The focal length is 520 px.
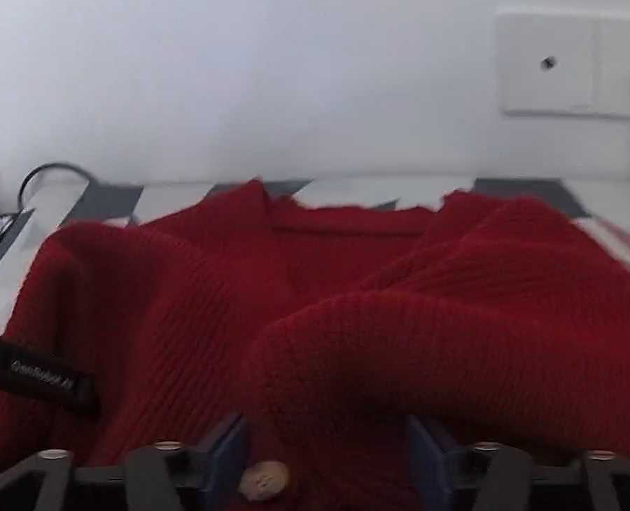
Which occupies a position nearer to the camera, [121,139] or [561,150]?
[561,150]

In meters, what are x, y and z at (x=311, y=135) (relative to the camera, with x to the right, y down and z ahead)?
(-0.004, -0.104, 0.444)

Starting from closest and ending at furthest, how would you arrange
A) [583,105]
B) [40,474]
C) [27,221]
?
[40,474], [583,105], [27,221]

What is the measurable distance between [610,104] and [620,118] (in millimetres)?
16

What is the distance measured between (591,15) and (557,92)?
75mm

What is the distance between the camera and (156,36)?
0.423 m

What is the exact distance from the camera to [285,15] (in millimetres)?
398

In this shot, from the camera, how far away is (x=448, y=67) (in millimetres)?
394

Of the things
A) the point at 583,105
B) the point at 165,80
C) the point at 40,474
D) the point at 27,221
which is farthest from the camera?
the point at 27,221

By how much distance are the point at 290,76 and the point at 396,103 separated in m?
0.091

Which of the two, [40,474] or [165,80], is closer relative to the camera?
[40,474]

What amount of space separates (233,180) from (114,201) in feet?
0.424

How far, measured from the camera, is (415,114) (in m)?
0.417

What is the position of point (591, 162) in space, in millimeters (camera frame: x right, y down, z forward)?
(237, -85, 402)

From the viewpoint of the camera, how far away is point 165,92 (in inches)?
17.63

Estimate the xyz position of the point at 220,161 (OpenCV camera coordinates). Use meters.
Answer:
(-0.087, -0.087, 0.470)

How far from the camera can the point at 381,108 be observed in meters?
0.421

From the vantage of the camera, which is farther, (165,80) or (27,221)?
(27,221)

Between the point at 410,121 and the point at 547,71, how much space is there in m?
0.123

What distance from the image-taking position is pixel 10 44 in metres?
0.444

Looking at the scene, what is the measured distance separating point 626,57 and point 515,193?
0.156m

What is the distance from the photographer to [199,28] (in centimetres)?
41.4

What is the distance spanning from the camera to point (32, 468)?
0.257 feet
